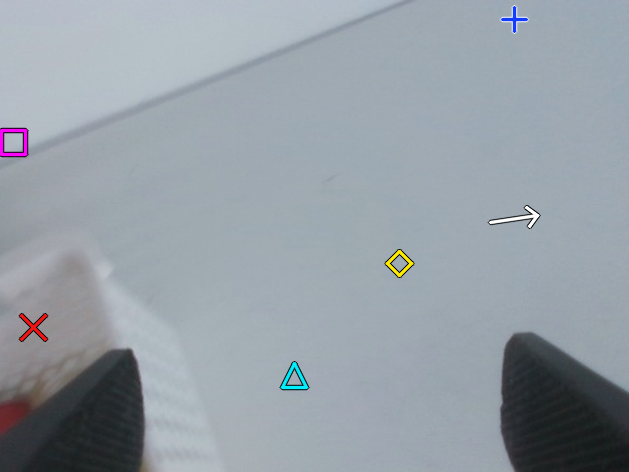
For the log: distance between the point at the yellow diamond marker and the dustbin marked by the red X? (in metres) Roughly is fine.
~0.22 m.

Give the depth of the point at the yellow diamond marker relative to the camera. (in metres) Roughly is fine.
~0.39 m.

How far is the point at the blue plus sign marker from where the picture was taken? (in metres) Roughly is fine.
~0.44 m.

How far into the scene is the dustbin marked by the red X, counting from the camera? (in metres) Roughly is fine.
~0.32 m.

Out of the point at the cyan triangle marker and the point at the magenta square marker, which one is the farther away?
The point at the magenta square marker.

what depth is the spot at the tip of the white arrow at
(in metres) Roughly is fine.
~0.39 m.

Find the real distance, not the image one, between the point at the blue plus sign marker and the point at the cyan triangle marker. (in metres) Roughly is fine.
~0.30 m.

